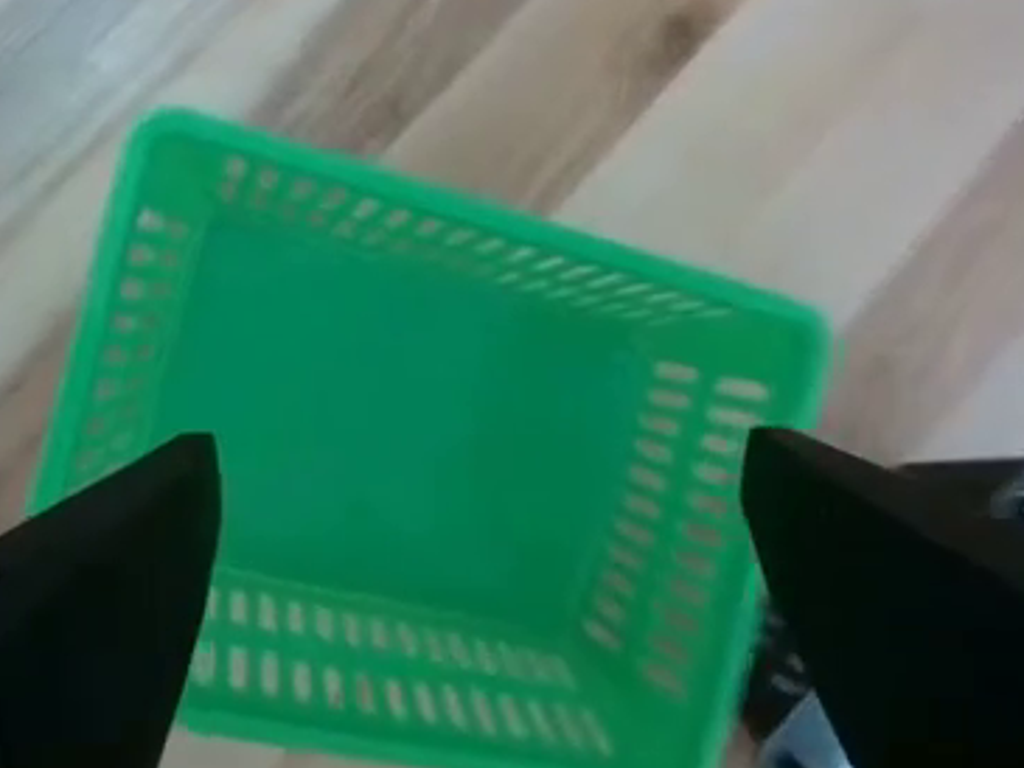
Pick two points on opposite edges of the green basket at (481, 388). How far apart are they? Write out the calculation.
Actual size ≈ 11.7 cm
Edge pixels: (344, 753), (489, 205)
Size in pixels = √((489 - 344)² + (753 - 205)²) = 567 px
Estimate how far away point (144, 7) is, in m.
0.219
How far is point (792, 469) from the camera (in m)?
0.096
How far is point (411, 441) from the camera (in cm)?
23.9
